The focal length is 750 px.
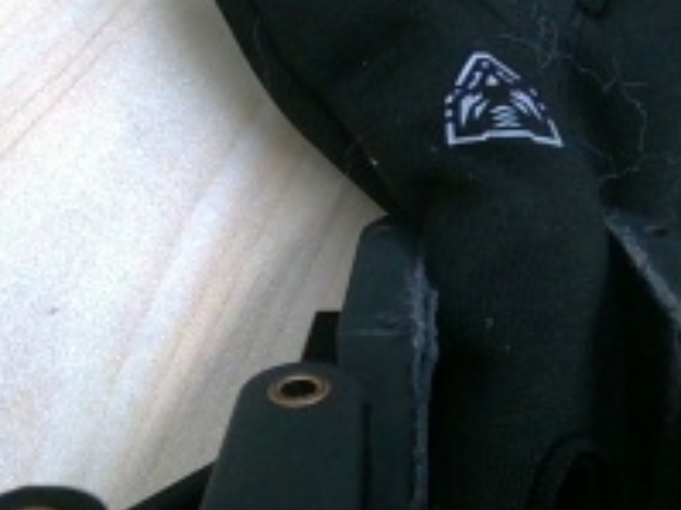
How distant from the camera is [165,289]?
11.6cm

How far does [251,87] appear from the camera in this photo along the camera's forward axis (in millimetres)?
130

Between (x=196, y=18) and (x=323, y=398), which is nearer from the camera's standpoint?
(x=323, y=398)

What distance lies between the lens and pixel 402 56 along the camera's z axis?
91 mm

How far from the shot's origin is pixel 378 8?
0.09 metres

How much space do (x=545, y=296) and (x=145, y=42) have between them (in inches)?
3.36

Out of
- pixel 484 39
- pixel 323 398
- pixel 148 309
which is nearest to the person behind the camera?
pixel 323 398

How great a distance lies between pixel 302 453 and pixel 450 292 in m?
0.03

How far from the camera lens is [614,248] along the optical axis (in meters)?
0.09

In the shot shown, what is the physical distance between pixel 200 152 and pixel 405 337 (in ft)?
0.21

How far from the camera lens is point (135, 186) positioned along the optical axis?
0.399 ft

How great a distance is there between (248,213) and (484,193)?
0.160ft

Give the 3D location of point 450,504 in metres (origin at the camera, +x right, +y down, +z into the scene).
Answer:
(0.012, 0.027, 0.080)

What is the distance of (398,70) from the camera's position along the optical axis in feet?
0.30

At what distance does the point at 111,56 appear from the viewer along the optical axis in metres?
0.13

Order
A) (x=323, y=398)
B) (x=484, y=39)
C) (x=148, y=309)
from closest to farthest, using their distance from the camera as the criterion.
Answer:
1. (x=323, y=398)
2. (x=484, y=39)
3. (x=148, y=309)

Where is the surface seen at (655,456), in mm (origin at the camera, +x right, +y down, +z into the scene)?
(33, 21, 75)

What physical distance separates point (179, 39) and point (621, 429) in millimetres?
96

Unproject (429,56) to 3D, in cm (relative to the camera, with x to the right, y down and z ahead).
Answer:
(1.1, -2.4, 9.0)

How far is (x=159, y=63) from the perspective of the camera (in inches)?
5.11

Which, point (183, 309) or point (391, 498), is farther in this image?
point (183, 309)

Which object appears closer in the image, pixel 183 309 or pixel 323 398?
pixel 323 398

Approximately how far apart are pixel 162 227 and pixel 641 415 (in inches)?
2.99
